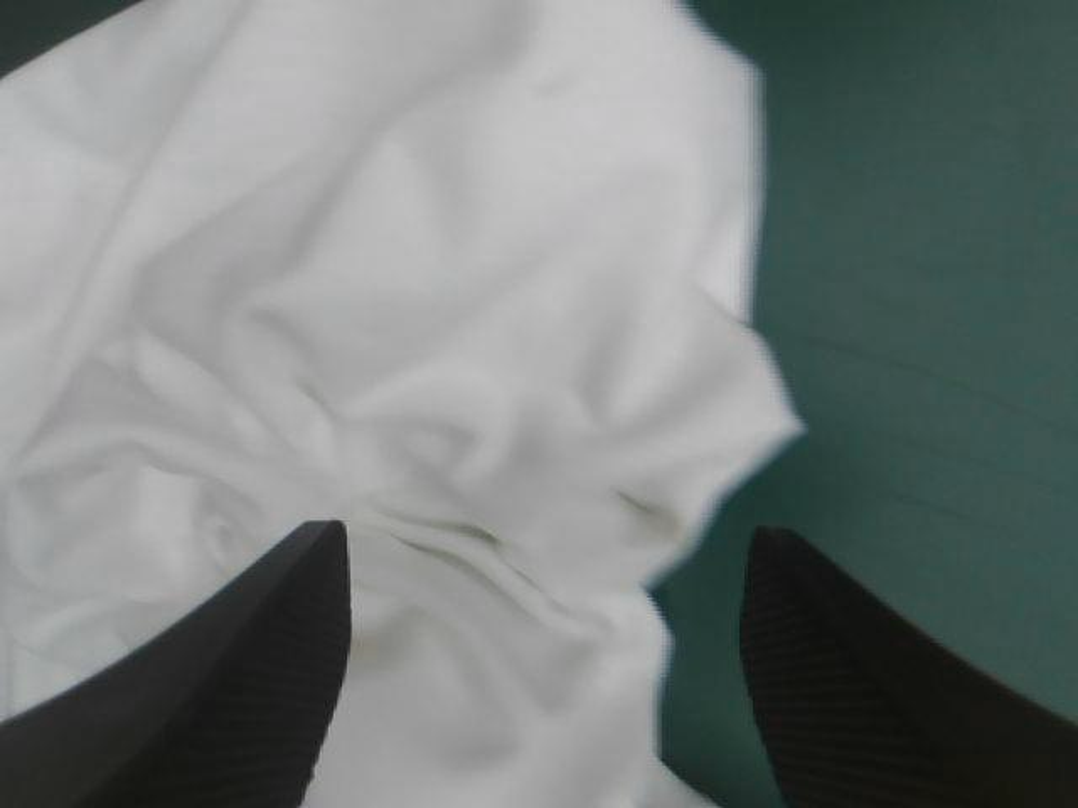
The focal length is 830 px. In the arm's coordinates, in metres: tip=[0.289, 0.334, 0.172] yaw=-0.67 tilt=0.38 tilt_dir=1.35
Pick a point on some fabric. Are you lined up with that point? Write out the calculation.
Fabric: at (394, 268)
Spot straight below the gripper: (598, 489)
Offset right in the picture ≈ -0.051 m
Offset up in the picture ≈ 0.054 m
Picture right, in the arm's axes = (cos(yaw), sin(yaw)) = (cos(-0.67), sin(-0.67)) = (0.784, -0.621)
Picture up, in the arm's axes = (-sin(yaw), cos(yaw)) = (0.621, 0.784)
Move = offset right * picture right + offset up * picture up = -0.051 * (0.784, -0.621) + 0.054 * (0.621, 0.784) = (-0.006, 0.074) m
Target = tip + move = (0.289, 0.334) + (-0.006, 0.074) = (0.283, 0.408) m
Length of the move = sqrt((-0.006)^2 + 0.074^2) = 0.074 m
Lined up (within 0.02 m)? 0.074 >= 0.02, so no
